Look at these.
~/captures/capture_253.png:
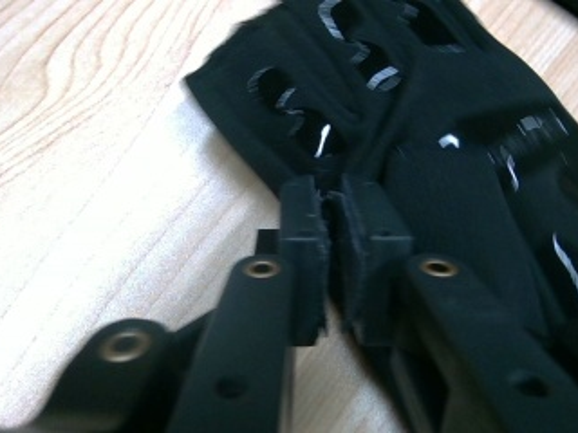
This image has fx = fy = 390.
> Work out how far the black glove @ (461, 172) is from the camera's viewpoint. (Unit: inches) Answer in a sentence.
It's 4.3 in away.
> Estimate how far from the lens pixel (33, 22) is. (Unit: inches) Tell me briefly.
5.1 in or so.
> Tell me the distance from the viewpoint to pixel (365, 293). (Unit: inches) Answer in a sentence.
The depth is 3.2 in.
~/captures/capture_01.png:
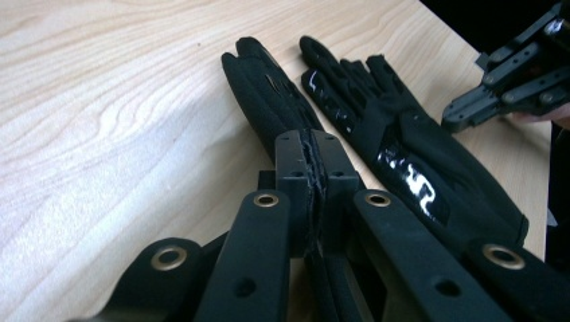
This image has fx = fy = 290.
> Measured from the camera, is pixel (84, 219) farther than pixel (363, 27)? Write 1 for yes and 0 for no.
0
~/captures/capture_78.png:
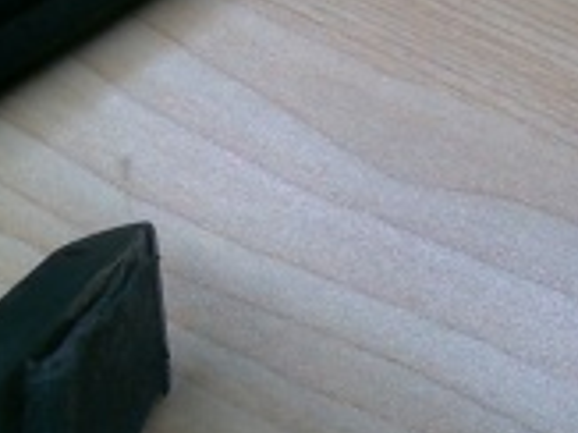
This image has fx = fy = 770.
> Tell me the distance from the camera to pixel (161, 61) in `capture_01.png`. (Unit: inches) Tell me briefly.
Close to 7.1 in.
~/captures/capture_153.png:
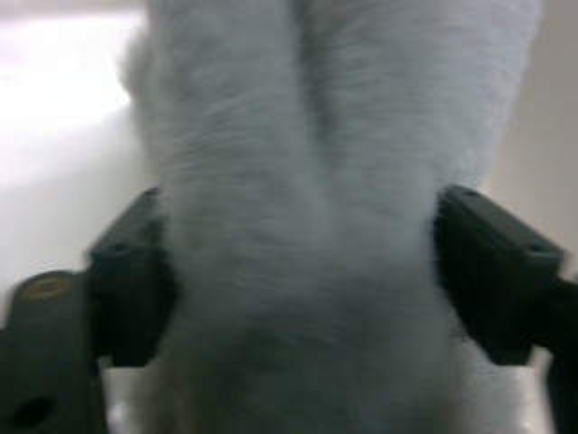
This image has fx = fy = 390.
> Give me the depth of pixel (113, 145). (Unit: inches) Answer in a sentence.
It's roughly 5.1 in from the lens.
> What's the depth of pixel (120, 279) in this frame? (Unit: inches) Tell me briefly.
Estimated at 2.8 in.
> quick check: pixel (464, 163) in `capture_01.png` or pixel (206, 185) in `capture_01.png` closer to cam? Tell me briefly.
Looks like pixel (206, 185) in `capture_01.png`.
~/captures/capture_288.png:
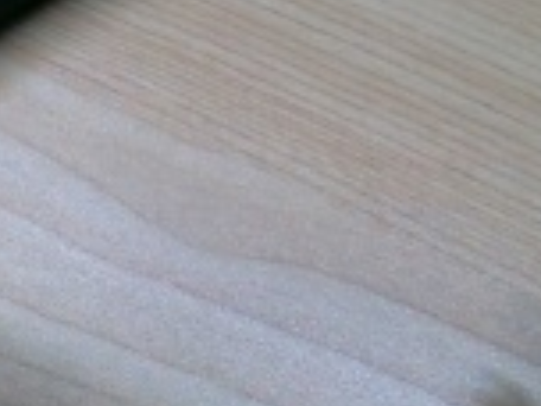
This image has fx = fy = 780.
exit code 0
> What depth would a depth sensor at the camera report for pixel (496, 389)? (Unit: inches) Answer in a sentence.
It's 4.3 in away.
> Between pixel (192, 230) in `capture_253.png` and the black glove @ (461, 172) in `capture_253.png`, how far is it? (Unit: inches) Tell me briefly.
approx 3.1 in
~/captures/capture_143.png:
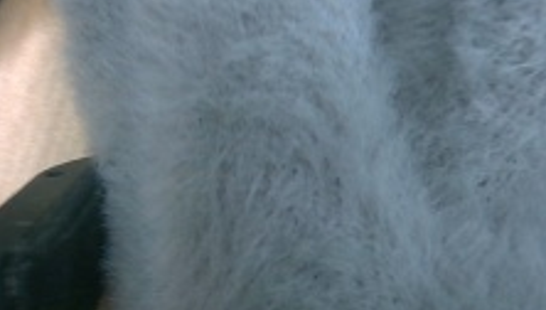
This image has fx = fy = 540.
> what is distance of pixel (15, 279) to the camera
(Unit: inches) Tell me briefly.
Around 2.5 in.
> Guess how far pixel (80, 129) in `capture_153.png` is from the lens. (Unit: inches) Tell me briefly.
5.0 in from the camera.
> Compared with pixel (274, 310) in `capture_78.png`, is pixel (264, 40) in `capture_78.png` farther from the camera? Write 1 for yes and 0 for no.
1
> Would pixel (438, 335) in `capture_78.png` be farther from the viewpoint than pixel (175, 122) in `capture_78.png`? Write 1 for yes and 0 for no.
0
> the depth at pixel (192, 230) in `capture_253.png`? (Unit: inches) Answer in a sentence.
The depth is 4.4 in.
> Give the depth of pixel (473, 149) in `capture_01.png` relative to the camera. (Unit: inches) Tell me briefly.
Approximately 10.7 in.
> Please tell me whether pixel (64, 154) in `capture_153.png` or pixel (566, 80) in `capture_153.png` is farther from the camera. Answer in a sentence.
That's pixel (566, 80) in `capture_153.png`.
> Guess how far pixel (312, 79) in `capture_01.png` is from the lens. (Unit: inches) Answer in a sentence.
It's 8.6 in away.
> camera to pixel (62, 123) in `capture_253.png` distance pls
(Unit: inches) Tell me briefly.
Maybe 4.7 in.
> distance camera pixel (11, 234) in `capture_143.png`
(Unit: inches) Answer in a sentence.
It's about 2.7 in away.
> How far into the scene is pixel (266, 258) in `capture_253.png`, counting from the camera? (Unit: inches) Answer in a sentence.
It's roughly 3.1 in from the lens.
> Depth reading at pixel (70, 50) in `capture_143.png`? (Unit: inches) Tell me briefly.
Depth: 4.1 in.
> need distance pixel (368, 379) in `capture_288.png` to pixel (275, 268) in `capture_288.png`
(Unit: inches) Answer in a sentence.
They're about 0.8 in apart.
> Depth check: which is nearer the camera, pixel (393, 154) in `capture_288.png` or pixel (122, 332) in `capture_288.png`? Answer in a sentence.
Pretty sure it's pixel (122, 332) in `capture_288.png`.
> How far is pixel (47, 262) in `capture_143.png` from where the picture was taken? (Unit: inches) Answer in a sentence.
Its depth is about 2.8 in.
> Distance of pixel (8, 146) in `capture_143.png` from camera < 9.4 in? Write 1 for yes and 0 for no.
1
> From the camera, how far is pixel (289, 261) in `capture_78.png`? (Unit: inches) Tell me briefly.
Depth: 4.5 in.
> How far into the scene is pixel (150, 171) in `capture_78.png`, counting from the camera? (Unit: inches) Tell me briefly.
4.9 in from the camera.
